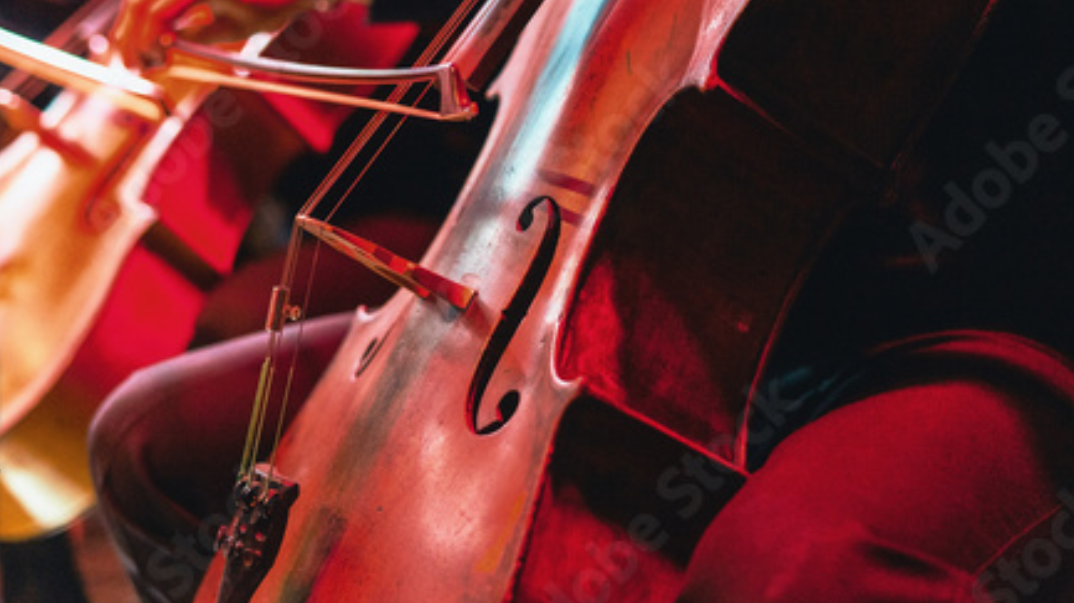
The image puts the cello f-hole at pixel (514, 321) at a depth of 56.6 cm.
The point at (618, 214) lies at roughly 57.1 cm from the camera.
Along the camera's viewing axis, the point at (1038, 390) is 54.3 cm out.
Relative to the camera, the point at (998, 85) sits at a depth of 62.8 cm.
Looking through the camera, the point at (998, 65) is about 63.0 cm away.
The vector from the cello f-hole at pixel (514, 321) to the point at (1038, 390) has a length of 27.0 cm.
